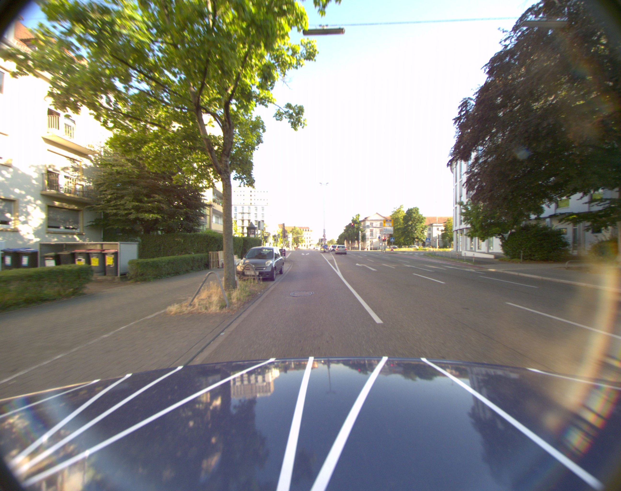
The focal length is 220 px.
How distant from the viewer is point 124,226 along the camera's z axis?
13.4 metres

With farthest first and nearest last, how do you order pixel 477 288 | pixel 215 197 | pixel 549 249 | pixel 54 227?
pixel 215 197 → pixel 549 249 → pixel 54 227 → pixel 477 288

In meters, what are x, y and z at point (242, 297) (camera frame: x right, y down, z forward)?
(-2.07, 1.48, 6.54)

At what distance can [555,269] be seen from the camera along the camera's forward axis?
1386 cm

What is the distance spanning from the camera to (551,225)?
2048 cm

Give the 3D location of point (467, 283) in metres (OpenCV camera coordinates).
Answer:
(6.63, 1.53, 9.27)

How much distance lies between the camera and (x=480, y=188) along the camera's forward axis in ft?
54.1

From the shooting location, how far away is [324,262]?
67.3 ft

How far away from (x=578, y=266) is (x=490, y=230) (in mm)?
6184

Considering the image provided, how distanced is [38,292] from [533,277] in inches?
747

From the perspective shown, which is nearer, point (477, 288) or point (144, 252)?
point (477, 288)

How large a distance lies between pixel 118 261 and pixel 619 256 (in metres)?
23.1

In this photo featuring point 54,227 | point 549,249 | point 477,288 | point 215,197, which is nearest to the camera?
point 477,288

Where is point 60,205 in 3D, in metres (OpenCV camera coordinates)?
(-13.95, -2.34, 12.09)

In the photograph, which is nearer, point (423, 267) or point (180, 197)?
point (180, 197)

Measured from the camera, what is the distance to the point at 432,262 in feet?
72.6

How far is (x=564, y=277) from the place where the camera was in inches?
435

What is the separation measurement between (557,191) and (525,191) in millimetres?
1966

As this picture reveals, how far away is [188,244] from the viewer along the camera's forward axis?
14.8m

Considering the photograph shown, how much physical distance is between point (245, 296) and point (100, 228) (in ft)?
47.2

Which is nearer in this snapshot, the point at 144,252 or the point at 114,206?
the point at 114,206

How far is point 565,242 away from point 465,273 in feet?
39.1

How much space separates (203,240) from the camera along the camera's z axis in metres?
14.4
